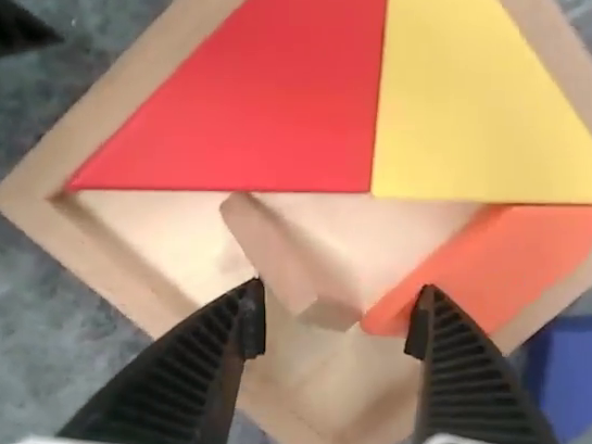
> Which has more distance from the camera: pixel (97, 440) or pixel (95, 240)?
pixel (95, 240)
> camera to pixel (242, 211) distance pls
Answer in inches. Roughly is fine. Digits only.
5
> How far would I have to move to get from pixel (117, 2) to pixel (97, 440) in a straight line, in inches? Roughly is fine. Digits only.
3
